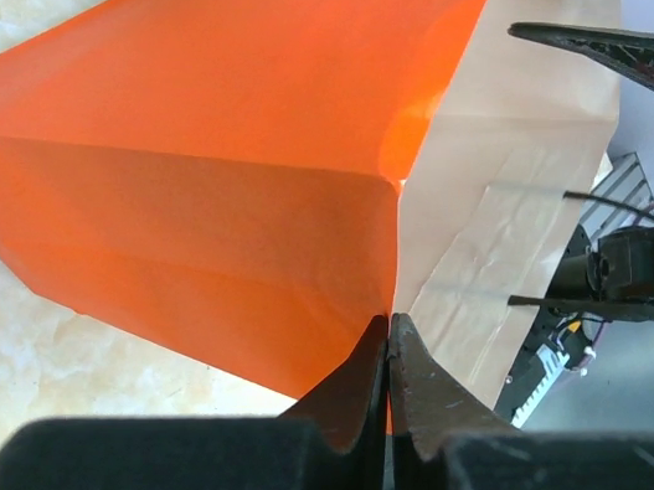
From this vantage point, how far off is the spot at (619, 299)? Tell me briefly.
The depth of the spot at (619, 299) is 48.6cm.
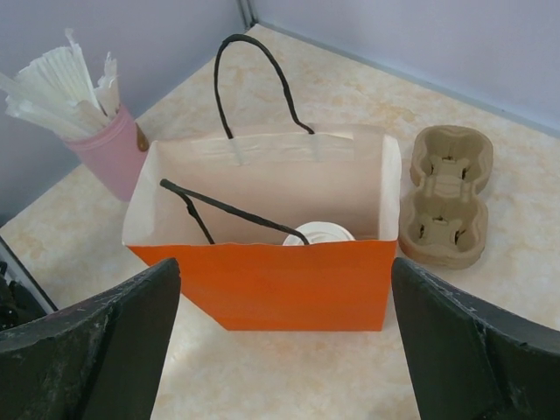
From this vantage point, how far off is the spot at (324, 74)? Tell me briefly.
The depth of the spot at (324, 74) is 77.3cm.
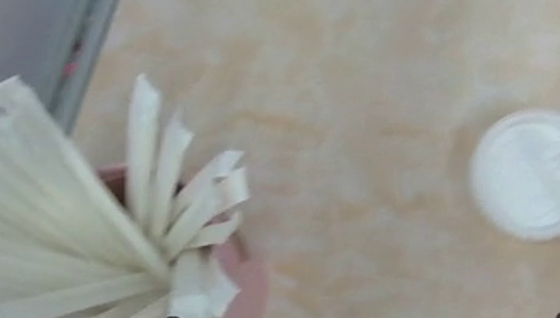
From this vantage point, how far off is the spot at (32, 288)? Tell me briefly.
The depth of the spot at (32, 288) is 35.3cm.
